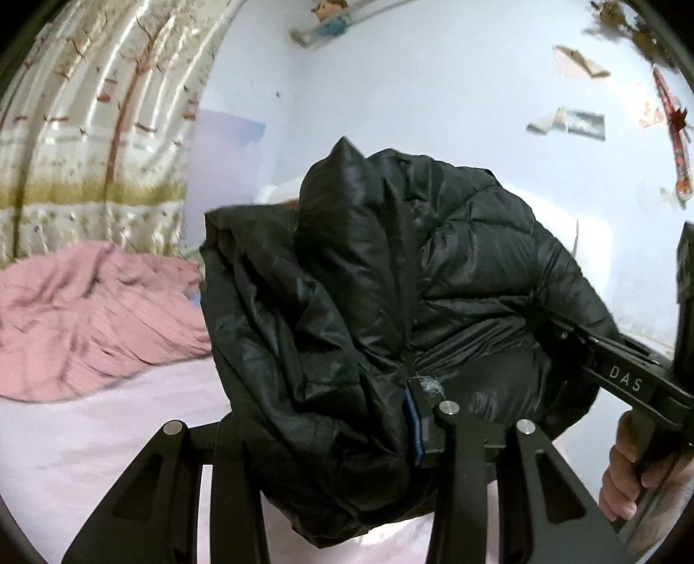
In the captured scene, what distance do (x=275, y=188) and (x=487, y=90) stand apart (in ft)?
3.41

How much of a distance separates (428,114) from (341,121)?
0.41 m

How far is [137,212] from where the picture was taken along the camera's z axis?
80.7cm

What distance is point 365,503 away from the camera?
0.06 metres

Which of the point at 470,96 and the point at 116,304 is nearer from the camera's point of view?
the point at 116,304

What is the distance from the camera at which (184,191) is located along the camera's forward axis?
994mm

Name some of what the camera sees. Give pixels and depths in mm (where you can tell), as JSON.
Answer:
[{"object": "black quilted puffer jacket", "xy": [347, 282], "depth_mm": 84}, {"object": "crumpled pink blanket", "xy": [87, 321]}, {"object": "patterned curtain", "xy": [87, 130]}, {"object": "pale pink sheet", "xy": [109, 456]}]

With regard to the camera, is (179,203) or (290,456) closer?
(290,456)

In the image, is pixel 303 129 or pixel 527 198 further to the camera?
pixel 303 129

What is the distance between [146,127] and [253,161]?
2.001 ft

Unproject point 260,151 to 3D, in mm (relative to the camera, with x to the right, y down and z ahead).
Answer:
(-449, -735, 1231)

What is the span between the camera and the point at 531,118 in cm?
51.9

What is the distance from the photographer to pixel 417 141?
77.9 cm

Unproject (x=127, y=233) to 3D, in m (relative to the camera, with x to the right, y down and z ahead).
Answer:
(-0.875, -0.226, 0.791)

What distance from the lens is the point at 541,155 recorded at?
52.4cm

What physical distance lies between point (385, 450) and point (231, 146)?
1411 mm

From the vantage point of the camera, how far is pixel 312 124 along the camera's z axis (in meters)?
1.10

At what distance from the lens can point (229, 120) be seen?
3.422ft
